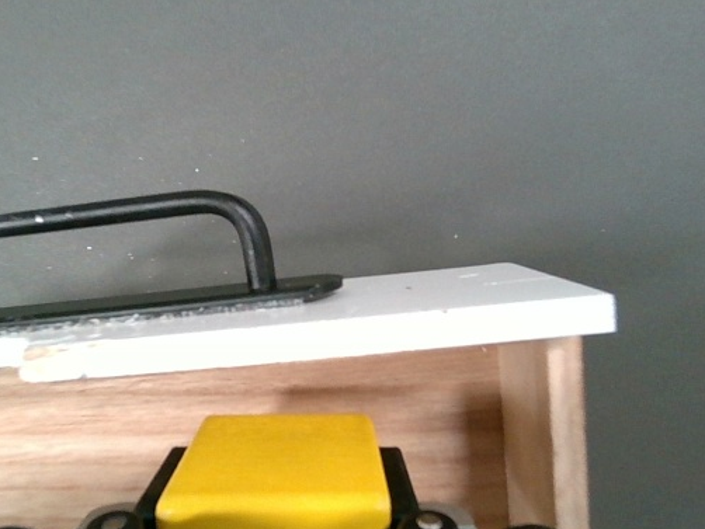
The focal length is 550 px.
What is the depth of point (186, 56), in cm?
28.9
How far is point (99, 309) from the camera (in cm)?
15.1
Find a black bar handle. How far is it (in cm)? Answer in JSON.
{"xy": [183, 204], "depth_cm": 15.4}
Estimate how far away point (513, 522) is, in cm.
18.8
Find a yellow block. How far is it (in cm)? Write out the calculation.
Location: (273, 507)
Edge pixels: (157, 520), (389, 520)
Size in the image = 389 - 157 = 232 px
Physical size ≈ 4.8 cm
Depth = focal length · physical size / size in the image = 550 · 4.8 / 232 = 11.4 cm
